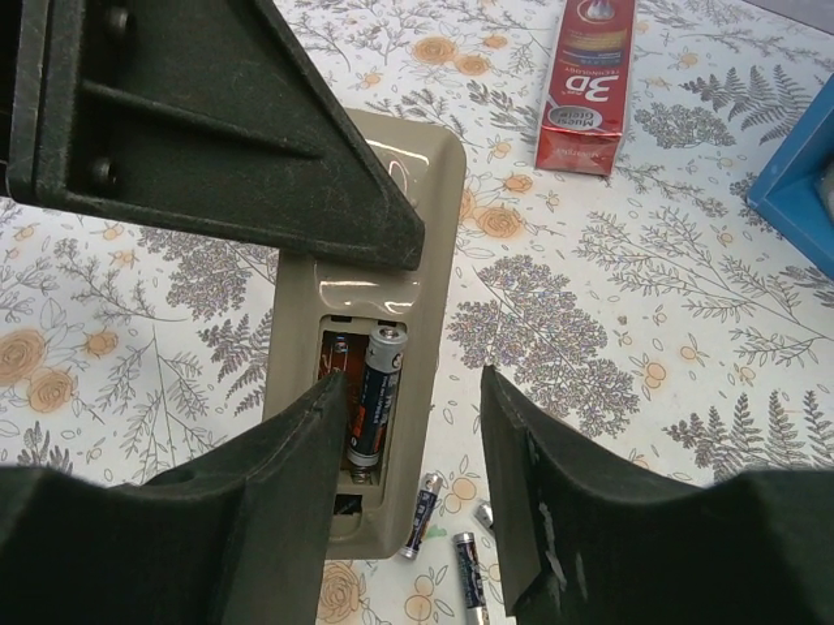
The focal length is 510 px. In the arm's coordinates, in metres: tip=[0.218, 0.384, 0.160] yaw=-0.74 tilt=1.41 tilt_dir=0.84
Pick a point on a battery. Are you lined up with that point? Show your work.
Battery: pixel (433, 482)
Where the gripper would land if lowered straight down: (412, 383)
Offset right in the image ~ 0.000 m
Offset up in the image ~ 0.006 m (measured parallel to the ground, though from here the point appears below the landing spot)
Image right, in the arm's axes = (cos(yaw), sin(yaw)) = (cos(-0.74), sin(-0.74)) = (0.738, -0.674)
Image up, in the arm's axes = (-sin(yaw), cos(yaw)) = (0.674, 0.738)
Move = offset right * image right + offset up * image up = 0.000 * (0.738, -0.674) + 0.006 * (0.674, 0.738) = (0.004, 0.004) m
Target = tip + move = (0.218, 0.384) + (0.004, 0.004) = (0.222, 0.388) m
Distance to move = sqrt(0.004**2 + 0.004**2) = 0.006 m
Lined up (within 0.02 m)? 0.006 < 0.02, so yes
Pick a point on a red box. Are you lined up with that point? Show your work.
Red box: pixel (587, 97)
Where the gripper would land if lowered straight down: (412, 383)
Offset right in the image ~ 0.114 m
Offset up in the image ~ 0.262 m
Image right, in the arm's axes = (cos(yaw), sin(yaw)) = (cos(-0.74), sin(-0.74)) = (0.738, -0.674)
Image up, in the arm's axes = (-sin(yaw), cos(yaw)) = (0.674, 0.738)
Move = offset right * image right + offset up * image up = 0.114 * (0.738, -0.674) + 0.262 * (0.674, 0.738) = (0.261, 0.117) m
Target = tip + move = (0.218, 0.384) + (0.261, 0.117) = (0.479, 0.501) m
Distance to move = sqrt(0.261**2 + 0.117**2) = 0.286 m
Lined up (within 0.02 m)? 0.286 >= 0.02, so no
